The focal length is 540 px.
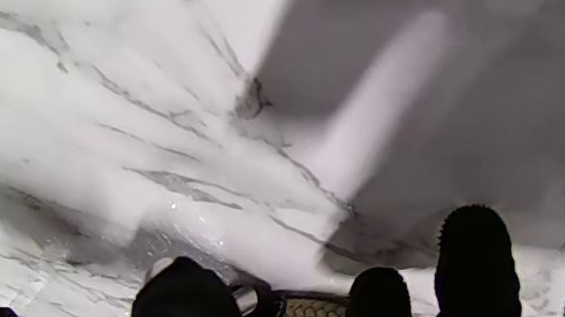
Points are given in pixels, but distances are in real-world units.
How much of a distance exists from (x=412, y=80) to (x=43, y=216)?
19.0 centimetres

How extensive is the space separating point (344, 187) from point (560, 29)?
69 mm

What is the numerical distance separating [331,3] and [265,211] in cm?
7.9

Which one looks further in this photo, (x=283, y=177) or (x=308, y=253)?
(x=308, y=253)

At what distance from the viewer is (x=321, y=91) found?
0.388 feet

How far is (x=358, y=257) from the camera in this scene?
6.51 inches

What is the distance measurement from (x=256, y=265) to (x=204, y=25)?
0.340ft

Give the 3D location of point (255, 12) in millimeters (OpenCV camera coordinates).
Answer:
(-4, -27, 110)

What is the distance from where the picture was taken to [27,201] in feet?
0.77

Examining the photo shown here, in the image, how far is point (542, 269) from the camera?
0.13 metres

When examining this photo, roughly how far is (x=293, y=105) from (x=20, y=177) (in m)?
0.14

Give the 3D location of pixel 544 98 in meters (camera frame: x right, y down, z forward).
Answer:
(0.048, -0.011, 0.094)

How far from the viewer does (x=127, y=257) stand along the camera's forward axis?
24.5 centimetres

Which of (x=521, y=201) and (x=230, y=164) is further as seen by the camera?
(x=230, y=164)

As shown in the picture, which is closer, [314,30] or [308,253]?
[314,30]

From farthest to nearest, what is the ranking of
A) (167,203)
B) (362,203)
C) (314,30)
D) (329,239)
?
(167,203)
(329,239)
(362,203)
(314,30)

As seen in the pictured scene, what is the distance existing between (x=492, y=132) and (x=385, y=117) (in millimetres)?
23

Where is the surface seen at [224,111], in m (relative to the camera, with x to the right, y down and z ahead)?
(-0.013, -0.011, 0.137)

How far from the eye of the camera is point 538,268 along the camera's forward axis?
13.1cm

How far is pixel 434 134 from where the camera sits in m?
0.11

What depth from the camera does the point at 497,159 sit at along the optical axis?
110mm

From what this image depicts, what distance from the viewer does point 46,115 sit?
175 mm

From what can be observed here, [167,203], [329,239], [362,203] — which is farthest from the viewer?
[167,203]
